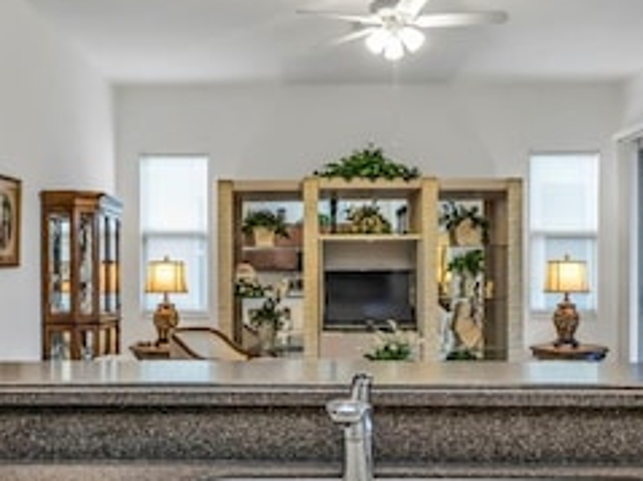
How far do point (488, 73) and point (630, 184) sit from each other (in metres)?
1.45

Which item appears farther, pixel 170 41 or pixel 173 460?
pixel 170 41

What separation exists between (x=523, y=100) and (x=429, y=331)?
2.11 m

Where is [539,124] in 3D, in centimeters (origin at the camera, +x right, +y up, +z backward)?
(178, 94, -763)

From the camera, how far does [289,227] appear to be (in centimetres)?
731

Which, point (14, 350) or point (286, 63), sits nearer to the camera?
point (14, 350)

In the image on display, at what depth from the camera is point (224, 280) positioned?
7.08 metres

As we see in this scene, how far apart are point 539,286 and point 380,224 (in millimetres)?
1470

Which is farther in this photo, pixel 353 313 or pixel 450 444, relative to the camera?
pixel 353 313

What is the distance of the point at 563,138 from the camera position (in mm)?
7619

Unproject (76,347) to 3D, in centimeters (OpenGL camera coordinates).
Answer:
(-148, -65, -527)

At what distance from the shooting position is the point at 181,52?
20.8ft

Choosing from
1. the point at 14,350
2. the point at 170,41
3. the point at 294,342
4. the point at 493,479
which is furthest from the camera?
the point at 294,342

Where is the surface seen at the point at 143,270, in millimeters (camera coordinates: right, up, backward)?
(-1486, -251, -7346)

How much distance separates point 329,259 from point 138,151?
182 cm

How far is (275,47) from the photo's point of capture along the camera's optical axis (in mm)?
6205

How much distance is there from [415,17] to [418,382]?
3457mm

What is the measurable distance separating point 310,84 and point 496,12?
7.82ft

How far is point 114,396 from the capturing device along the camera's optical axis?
1.60 m

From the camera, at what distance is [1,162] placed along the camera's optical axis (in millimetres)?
4662

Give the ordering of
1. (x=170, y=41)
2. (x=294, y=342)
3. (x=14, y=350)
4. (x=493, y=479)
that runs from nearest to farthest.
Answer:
(x=493, y=479) → (x=14, y=350) → (x=170, y=41) → (x=294, y=342)

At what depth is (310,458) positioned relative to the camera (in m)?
1.60

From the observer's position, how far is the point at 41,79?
211 inches
